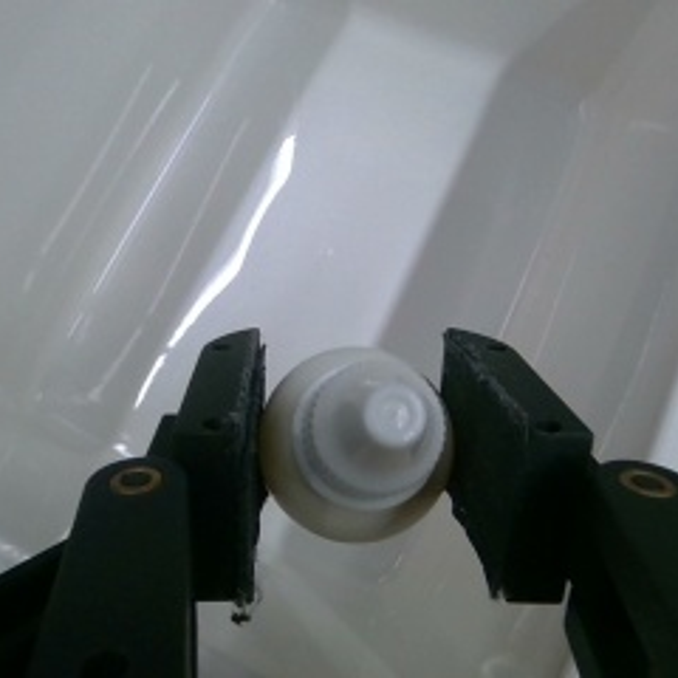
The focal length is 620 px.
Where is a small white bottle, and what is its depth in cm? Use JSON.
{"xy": [354, 422], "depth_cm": 8.4}
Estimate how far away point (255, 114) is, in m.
0.256
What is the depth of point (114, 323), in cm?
23.6
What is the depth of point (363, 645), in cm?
20.8
